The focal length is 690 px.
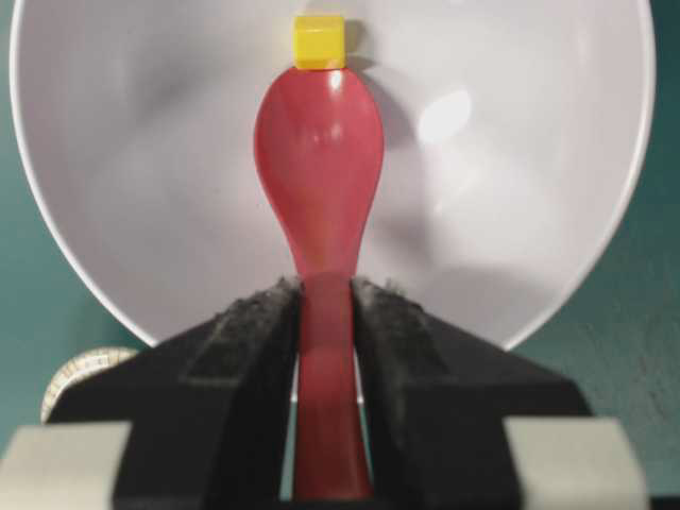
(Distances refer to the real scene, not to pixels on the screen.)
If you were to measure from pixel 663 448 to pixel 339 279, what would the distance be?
0.144 m

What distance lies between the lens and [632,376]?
231mm

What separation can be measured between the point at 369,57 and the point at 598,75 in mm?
70

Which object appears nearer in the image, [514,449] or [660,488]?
[514,449]

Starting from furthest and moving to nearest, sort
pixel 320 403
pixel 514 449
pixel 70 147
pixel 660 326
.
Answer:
1. pixel 660 326
2. pixel 70 147
3. pixel 320 403
4. pixel 514 449

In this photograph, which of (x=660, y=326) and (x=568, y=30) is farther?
(x=660, y=326)

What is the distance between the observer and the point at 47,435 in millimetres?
78

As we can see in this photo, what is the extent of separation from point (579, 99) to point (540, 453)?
4.71 inches

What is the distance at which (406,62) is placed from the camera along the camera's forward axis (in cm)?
20.7

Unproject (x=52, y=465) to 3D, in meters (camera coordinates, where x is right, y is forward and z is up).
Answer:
(-0.030, 0.074, -0.021)

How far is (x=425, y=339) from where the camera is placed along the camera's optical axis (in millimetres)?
110

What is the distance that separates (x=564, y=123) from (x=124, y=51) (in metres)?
0.119

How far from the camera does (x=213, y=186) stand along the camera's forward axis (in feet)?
0.698

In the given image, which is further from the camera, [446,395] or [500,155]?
[500,155]

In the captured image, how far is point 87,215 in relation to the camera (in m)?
0.182

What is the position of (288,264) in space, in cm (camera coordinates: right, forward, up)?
(-1.4, 20.8, 0.0)

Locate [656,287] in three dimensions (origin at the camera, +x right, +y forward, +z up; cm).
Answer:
(10.3, 22.2, -0.7)

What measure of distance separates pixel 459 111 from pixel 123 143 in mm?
98

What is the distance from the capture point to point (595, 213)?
0.534 ft

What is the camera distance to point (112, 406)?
0.273 feet

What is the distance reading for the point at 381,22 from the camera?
20.4cm

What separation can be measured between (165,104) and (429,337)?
0.127m

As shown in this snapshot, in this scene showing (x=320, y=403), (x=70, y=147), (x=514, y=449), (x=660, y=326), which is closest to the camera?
(x=514, y=449)
